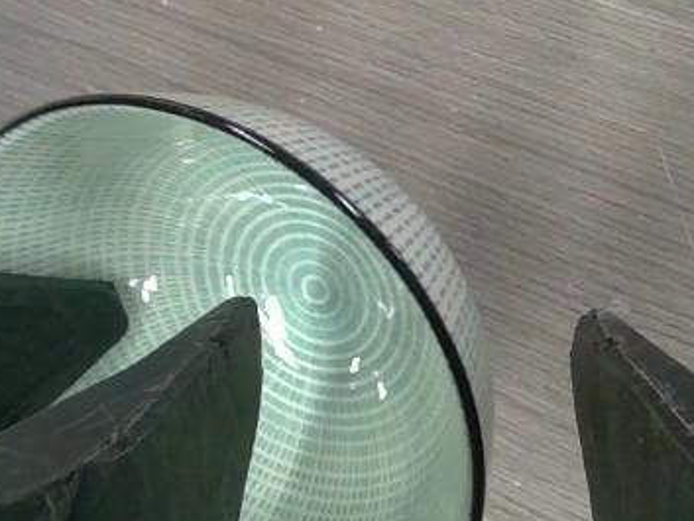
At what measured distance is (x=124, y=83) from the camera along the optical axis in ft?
1.250

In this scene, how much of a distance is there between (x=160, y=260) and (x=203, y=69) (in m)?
0.202

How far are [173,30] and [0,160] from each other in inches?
9.31

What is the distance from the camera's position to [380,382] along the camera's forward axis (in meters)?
0.171

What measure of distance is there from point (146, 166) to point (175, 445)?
0.072 meters

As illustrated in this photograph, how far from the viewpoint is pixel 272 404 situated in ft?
0.613

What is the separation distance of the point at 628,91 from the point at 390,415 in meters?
0.184

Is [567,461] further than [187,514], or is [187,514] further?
[567,461]

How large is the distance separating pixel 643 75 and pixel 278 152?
0.213 metres

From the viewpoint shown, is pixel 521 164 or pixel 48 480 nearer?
pixel 48 480

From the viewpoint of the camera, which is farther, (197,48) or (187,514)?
(197,48)

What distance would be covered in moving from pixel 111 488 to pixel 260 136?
61 mm

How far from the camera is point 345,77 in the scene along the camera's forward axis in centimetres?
34.1

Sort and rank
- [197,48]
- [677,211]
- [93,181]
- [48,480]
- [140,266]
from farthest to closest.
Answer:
[197,48] → [677,211] → [140,266] → [93,181] → [48,480]

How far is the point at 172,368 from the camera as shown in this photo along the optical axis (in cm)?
11.3

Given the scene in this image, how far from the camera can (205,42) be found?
36.5cm

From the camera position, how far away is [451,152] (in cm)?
32.4

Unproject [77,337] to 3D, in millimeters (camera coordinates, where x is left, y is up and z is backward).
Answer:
(54, -15, -181)

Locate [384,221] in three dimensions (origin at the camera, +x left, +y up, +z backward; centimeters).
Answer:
(-0.6, 0.6, -12.4)

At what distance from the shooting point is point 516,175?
0.314 metres

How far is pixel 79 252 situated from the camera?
0.581ft

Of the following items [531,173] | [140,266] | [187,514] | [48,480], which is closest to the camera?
[48,480]

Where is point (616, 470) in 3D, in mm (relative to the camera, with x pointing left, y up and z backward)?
(-37, -28, -113)
